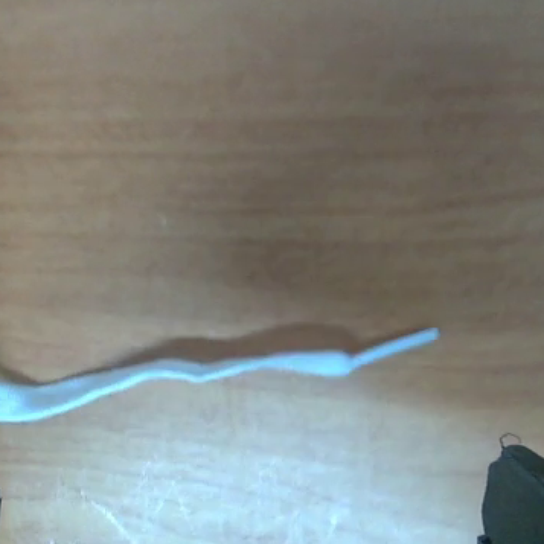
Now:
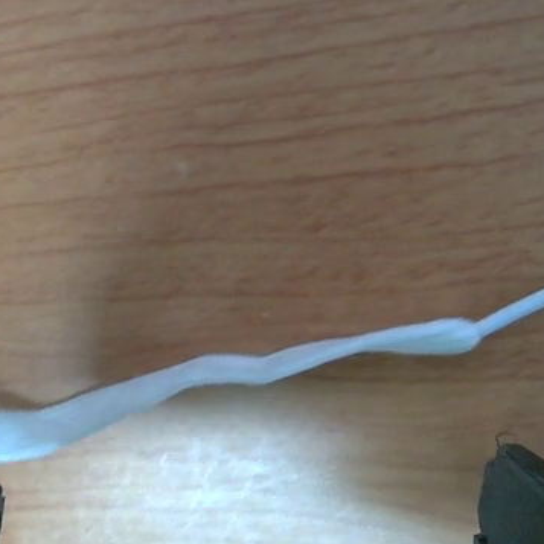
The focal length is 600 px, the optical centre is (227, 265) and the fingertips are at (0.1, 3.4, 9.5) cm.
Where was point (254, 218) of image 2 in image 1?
[209, 264]
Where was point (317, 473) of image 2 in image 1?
[236, 453]
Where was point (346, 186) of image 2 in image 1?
[275, 249]
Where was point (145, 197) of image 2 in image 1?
[135, 239]
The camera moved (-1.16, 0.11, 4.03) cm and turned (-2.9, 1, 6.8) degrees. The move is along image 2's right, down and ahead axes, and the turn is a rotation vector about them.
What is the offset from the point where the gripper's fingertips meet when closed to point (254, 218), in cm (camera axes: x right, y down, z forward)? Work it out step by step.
In image 1: (209, 264)
Lens distortion: small
Corrected for the turn = (209, 264) rotated by (2.9, -1, -6.8) degrees = (197, 236)
Disparity in x = 197 - 254 = -57 px
Pixels from centre = 197 - 227 = -30 px
Depth = (focal length * move right - pixels from centre * move ahead) / disparity = (600 * (-1.16) - (-30) * 4.03) / (-57) = (-696 - (-120.9)) / (-57) = -575.1 / (-57) = 10.1 cm
Right of the camera = (x - centre x) * depth / focal length = (254 - 227) * 10.1 / 600 = 0.5 cm
Down from the camera = (y - centre y) * depth / focal length = (218 - 265) * 10.1 / 600 = -0.8 cm
From the fingertips = (right, down, depth) - fingertips = (0.5, -0.8, 10.1) - (0.1, 3.4, 9.5) = (0.4, -4.2, 0.6) cm
If I closed now, would that point be between the fingertips? no
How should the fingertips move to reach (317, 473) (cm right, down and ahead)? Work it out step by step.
In image 1: (236, 453)
Lens distortion: small
Corrected for the turn = (236, 453) rotated by (2.9, -1, -6.8) degrees = (246, 418)
Disparity in x = 246 - 317 = -71 px
Pixels from centre = 246 - 227 = 19 px
Depth = (focal length * move right - pixels from centre * move ahead) / disparity = (600 * (-1.16) - 19 * 4.03) / (-71) = (-696 - 76.57) / (-71) = -772.57 / (-71) = 10.9 cm
Right of the camera = (x - centre x) * depth / focal length = (317 - 227) * 10.9 / 600 = 1.6 cm
Down from the camera = (y - centre y) * depth / focal length = (473 - 265) * 10.9 / 600 = 3.8 cm
From the fingertips = (right, down, depth) - fingertips = (1.6, 3.8, 10.9) - (0.1, 3.4, 9.5) = (1.5, 0.4, 1.4) cm
If I closed now, would that point be between the fingertips? maybe
